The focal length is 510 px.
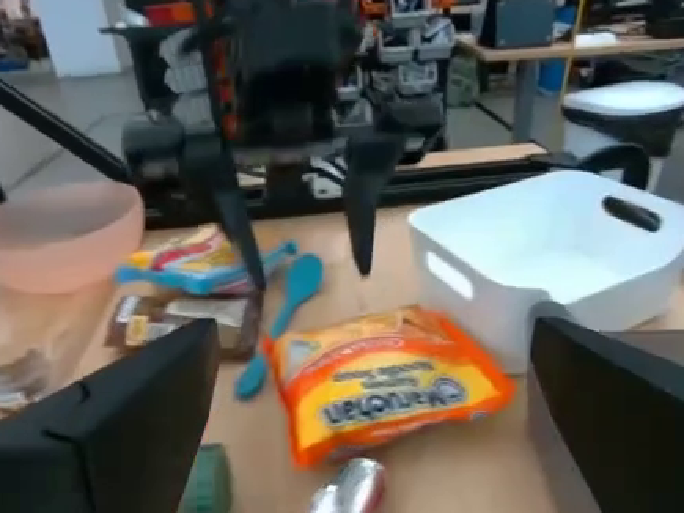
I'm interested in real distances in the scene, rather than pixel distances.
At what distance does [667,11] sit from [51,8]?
5040 millimetres

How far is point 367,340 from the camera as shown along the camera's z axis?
1.145 ft

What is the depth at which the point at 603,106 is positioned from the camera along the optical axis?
1.876m

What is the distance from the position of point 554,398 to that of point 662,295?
1.207 feet

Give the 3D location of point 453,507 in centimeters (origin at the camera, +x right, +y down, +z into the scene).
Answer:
(6.1, 13.8, 28.2)

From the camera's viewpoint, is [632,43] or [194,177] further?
[632,43]

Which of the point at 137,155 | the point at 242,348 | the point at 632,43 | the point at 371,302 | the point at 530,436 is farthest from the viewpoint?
the point at 632,43

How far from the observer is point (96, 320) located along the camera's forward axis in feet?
1.508

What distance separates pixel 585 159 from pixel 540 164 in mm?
56

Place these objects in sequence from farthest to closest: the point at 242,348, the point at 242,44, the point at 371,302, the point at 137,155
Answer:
the point at 371,302, the point at 242,348, the point at 137,155, the point at 242,44

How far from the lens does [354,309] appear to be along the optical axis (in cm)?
45.1

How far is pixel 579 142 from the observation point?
78.46 inches

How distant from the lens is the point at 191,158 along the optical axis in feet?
0.880

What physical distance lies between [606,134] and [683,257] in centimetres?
173.2

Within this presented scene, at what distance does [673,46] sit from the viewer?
2013 millimetres

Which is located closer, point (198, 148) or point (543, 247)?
point (198, 148)

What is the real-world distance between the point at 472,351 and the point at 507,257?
0.163 metres

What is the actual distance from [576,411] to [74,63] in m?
5.842

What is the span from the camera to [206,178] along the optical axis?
271mm

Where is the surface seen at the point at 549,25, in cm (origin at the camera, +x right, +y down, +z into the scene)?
(81.7, -90.9, 201.6)

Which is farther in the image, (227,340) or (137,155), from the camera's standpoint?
(227,340)

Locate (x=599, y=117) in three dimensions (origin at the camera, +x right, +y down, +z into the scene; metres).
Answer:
(0.939, -0.508, 1.875)

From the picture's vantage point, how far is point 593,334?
9.5 cm
